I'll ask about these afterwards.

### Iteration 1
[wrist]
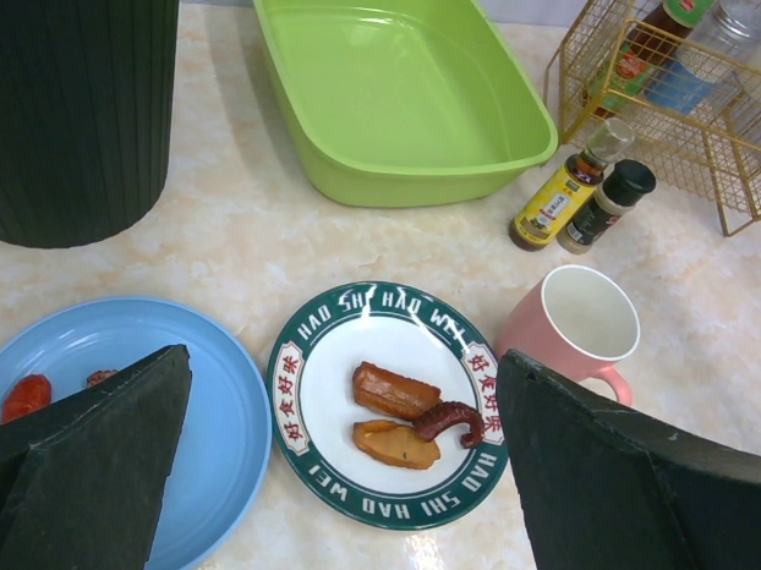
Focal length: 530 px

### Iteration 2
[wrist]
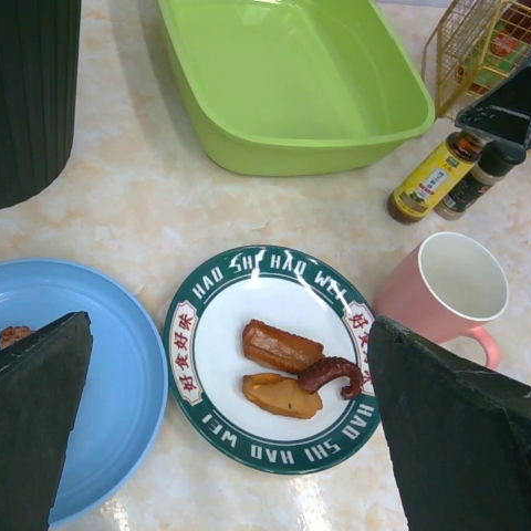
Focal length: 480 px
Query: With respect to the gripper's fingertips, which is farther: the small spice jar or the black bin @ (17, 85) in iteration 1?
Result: the small spice jar
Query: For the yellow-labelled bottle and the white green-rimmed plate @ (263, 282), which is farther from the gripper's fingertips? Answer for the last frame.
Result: the yellow-labelled bottle

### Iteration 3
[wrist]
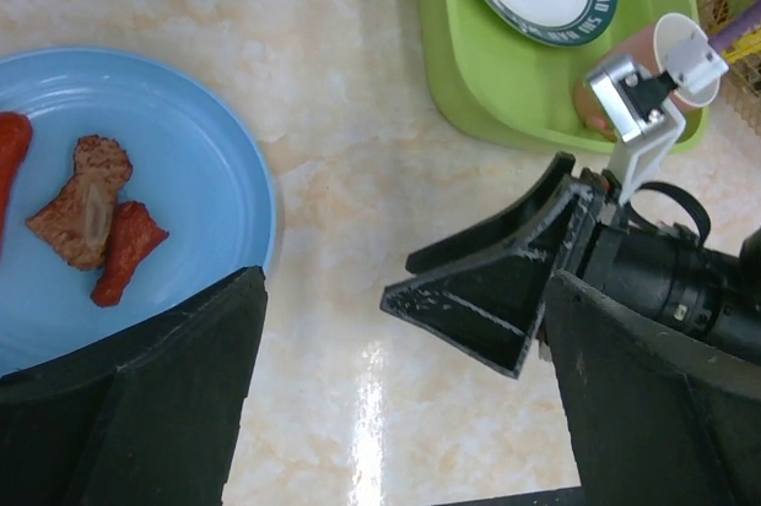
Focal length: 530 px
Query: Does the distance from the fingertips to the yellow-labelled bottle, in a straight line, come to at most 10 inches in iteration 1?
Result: no
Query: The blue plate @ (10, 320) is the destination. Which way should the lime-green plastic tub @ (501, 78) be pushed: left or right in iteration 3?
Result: left
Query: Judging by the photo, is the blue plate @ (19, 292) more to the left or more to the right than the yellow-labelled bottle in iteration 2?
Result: left
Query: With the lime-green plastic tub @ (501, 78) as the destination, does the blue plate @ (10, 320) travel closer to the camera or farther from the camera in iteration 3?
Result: farther
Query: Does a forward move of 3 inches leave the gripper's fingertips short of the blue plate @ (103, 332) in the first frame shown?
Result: yes
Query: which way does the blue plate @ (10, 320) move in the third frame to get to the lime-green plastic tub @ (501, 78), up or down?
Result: up
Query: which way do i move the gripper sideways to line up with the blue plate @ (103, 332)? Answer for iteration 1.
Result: left
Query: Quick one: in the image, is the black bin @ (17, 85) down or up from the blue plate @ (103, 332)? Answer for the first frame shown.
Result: up
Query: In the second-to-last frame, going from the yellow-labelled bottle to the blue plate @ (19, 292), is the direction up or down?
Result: down
